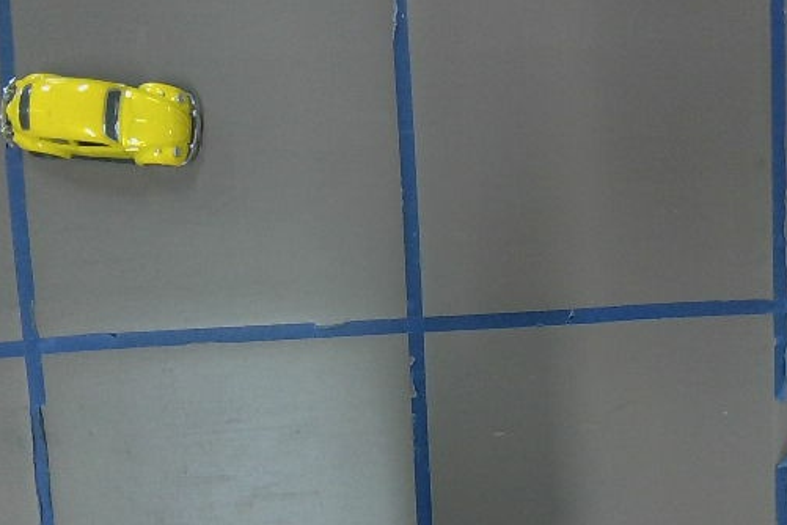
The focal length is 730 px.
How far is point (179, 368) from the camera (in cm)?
46.5
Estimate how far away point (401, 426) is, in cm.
47.5
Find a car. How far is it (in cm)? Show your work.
Pixel: (101, 118)
Edge pixels: (2, 112), (201, 128)
Span in the image = √((201 − 2)² + (128 − 112)²) = 200 px
True span ≈ 11.5 cm
Depth = focal length × true span ÷ span in the image = 730 × 11.5 ÷ 200 = 42.0 cm
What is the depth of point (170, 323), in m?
0.463
